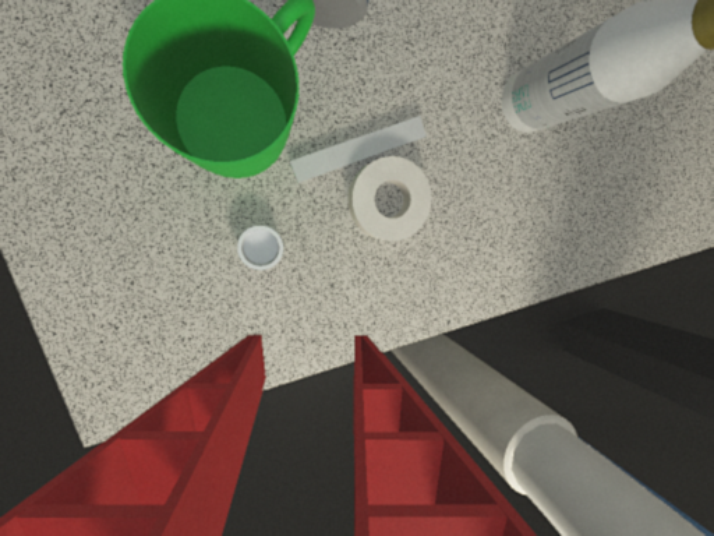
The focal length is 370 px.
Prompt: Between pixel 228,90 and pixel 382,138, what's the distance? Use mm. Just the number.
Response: 126

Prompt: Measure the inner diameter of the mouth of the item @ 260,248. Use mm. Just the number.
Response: 29

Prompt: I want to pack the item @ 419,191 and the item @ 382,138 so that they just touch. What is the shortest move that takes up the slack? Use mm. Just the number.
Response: 4

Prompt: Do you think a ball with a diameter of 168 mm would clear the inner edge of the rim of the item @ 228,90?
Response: No.

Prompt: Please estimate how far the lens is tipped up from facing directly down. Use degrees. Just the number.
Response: 16

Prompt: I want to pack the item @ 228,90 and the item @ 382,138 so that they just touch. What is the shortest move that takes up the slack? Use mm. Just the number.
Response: 9

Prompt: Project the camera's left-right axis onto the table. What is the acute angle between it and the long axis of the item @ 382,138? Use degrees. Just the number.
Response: 20

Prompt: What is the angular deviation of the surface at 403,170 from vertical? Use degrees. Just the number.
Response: 90

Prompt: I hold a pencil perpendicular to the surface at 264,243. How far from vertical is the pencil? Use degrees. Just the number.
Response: 0

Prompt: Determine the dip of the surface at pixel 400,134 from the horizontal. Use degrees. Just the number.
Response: 1

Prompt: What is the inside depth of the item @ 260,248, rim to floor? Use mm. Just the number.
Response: 12

